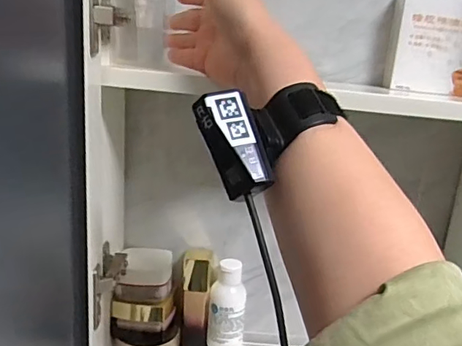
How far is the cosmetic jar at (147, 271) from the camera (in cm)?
56.2
